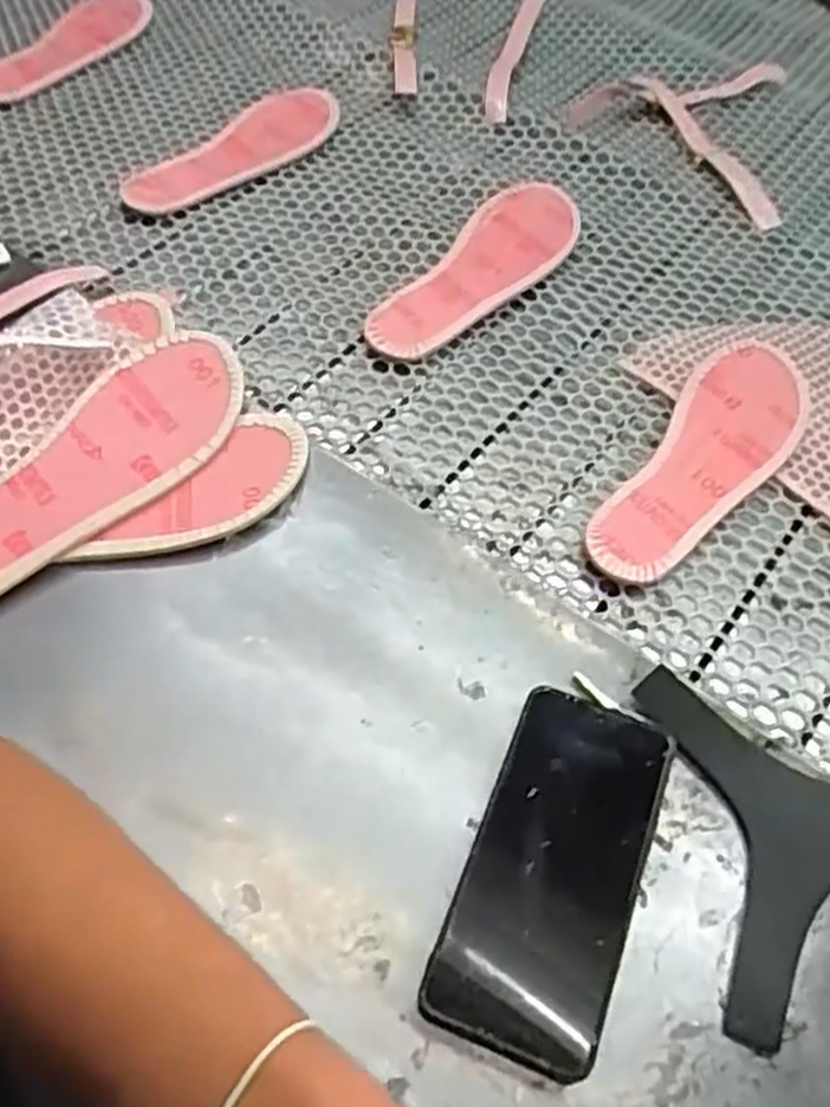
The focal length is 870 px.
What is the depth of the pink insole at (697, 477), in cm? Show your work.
Edge pixels: (781, 351), (620, 581)
Physical size parallel to the image plane ≈ 18.3 cm
Apparent size = √((781 − 620)² + (581 − 351)²) = 281 px
Distance = focal length × physical size / apparent size = 870 × 18.3 / 281 = 56.7 cm
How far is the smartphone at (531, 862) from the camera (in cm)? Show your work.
Edge pixels: (623, 712), (496, 1051)
Physical size parallel to the image plane ≈ 16.9 cm
Apparent size = √((623 − 496)² + (1051 − 712)²) = 362 px
Distance = focal length × physical size / apparent size = 870 × 16.9 / 362 = 40.6 cm
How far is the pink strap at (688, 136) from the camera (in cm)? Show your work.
Edge pixels: (569, 106), (778, 226)
Physical size parallel to the image plane ≈ 21.9 cm
Apparent size = √((778 − 569)² + (226 − 106)²) = 241 px
Distance = focal length × physical size / apparent size = 870 × 21.9 / 241 = 79.1 cm
